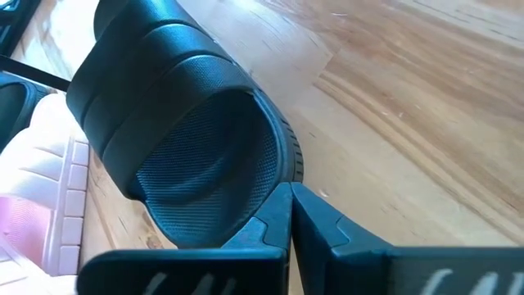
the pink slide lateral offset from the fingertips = 8.4 inches to the left.
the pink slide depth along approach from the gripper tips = 4.9 inches.
